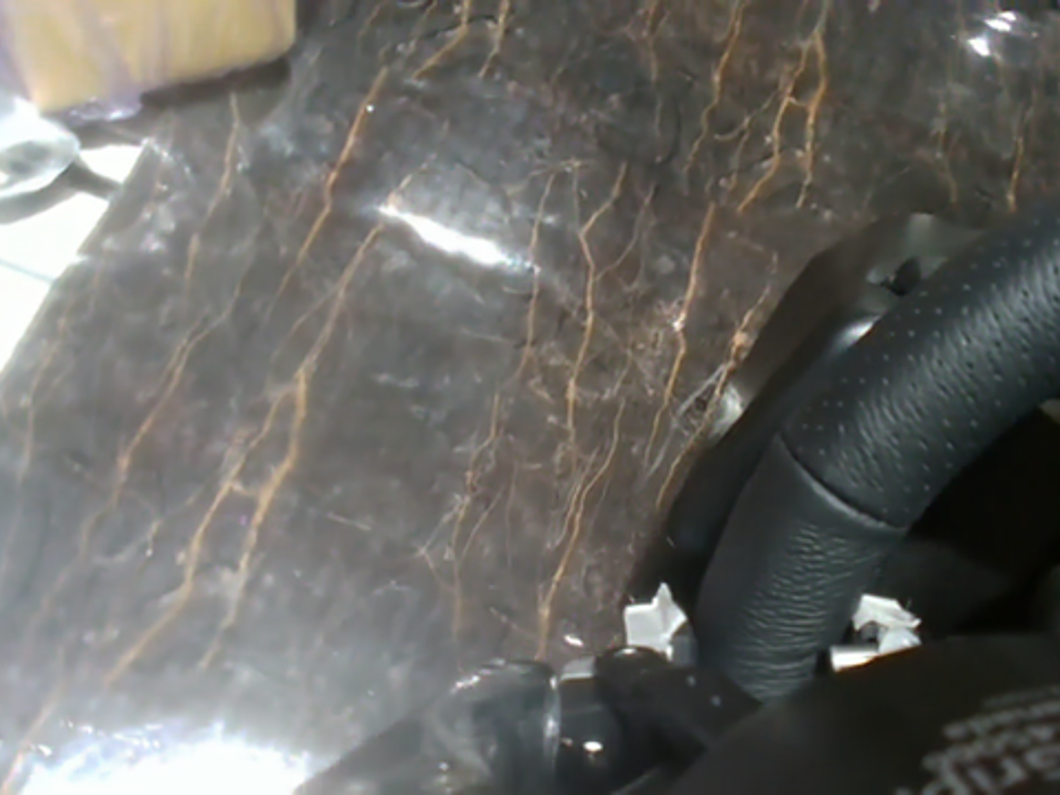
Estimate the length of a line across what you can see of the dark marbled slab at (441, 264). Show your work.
Actual size ≈ 22.7 cm
Edge pixels: (286, 78), (654, 519)
Size in pixels = √((654 − 286)² + (519 − 78)²) = 574 px
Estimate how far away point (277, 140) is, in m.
0.39
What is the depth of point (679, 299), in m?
0.40
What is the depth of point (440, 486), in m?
0.35
